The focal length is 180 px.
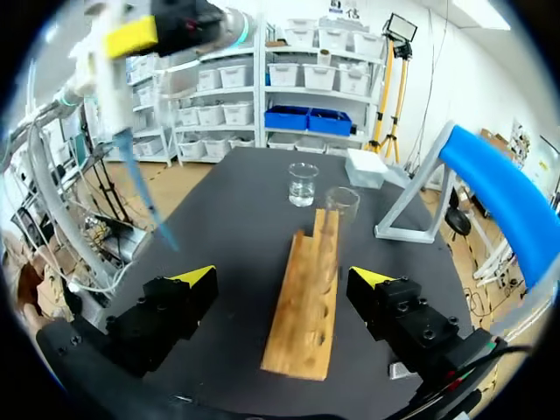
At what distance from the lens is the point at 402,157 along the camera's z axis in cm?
211.7

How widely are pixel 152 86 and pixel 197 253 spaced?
2.509 meters

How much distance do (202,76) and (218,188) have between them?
1.823 metres

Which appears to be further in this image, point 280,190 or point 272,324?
point 280,190

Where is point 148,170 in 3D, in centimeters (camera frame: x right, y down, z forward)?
(-203.2, -51.1, 219.9)

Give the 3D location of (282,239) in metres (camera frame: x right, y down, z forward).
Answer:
(-0.003, 0.067, 0.350)

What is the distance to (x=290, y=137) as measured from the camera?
204.6 centimetres

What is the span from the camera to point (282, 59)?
1.613 m

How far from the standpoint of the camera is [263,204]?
17.00 inches

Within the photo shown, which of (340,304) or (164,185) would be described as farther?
(164,185)

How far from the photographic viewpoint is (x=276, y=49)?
49.07 inches

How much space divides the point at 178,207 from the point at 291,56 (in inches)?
81.32

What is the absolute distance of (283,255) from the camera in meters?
0.321

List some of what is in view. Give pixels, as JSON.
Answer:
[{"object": "clear glass tube", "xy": [341, 204]}, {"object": "pipette", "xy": [138, 176]}, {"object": "rack", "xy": [306, 298]}, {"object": "beaker", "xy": [304, 184]}]

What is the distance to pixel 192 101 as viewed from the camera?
2091 mm

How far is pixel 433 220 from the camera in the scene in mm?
314

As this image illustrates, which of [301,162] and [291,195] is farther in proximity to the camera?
[301,162]

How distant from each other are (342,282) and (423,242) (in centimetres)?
23.8
